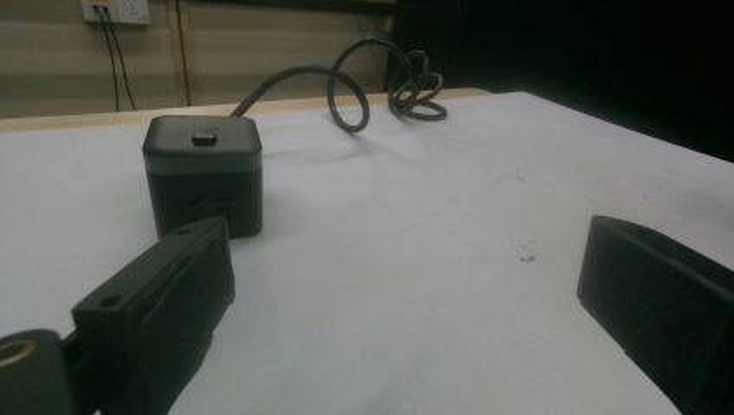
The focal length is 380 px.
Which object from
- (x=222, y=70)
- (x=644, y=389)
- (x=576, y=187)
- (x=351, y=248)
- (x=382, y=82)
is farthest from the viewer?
(x=382, y=82)

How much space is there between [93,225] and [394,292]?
0.182m

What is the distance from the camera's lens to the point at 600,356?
0.189 metres

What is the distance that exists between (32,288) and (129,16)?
127.8 cm

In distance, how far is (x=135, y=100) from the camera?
130.5cm

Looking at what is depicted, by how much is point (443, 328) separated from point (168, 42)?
4.705ft

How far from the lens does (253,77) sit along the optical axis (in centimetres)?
151.0

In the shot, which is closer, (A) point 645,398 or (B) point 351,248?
(A) point 645,398

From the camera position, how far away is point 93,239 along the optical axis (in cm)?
21.2

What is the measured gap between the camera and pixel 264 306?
187mm

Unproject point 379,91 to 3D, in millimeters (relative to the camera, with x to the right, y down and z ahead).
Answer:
(61, -587, 1908)

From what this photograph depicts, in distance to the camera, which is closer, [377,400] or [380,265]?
[377,400]

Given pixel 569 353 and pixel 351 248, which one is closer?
pixel 569 353

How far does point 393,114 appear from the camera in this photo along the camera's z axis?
473mm

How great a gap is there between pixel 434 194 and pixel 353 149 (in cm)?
10.0

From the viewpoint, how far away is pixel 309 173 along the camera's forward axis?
31.1 cm

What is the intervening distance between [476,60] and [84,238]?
1255 millimetres

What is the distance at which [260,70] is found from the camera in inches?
59.52

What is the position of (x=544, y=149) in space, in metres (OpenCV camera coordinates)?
(0.208, -0.068, 0.441)

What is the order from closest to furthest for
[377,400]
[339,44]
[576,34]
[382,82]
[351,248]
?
[377,400] → [351,248] → [576,34] → [339,44] → [382,82]

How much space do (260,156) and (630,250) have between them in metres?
0.180

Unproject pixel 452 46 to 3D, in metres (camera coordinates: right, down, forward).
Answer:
(0.303, -0.574, 1.337)

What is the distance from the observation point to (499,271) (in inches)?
9.32
